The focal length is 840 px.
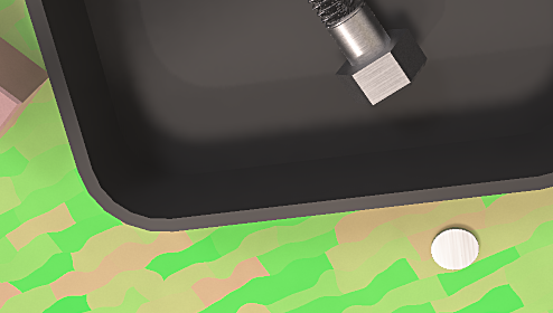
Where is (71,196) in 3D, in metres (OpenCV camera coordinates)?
(-0.099, 0.019, 0.414)

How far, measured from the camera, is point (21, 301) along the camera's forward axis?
444 millimetres

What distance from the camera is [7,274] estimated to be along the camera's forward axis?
0.44m

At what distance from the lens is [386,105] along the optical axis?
37.5 centimetres

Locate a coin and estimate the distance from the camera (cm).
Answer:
(455, 248), 40.3 cm

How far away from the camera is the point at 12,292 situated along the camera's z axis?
17.39 inches

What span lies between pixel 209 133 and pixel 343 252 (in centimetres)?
8.8

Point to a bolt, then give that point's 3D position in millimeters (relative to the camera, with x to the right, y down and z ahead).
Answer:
[358, 32], at (33, -49, 336)

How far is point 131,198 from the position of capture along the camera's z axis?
370mm

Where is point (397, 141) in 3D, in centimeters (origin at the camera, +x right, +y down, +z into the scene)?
(5.5, -0.7, 38.2)

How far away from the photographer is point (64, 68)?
0.34m

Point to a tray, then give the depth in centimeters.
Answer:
(251, 68), 37.4 centimeters

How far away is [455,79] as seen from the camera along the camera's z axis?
0.37 m

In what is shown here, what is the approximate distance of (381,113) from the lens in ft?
1.24
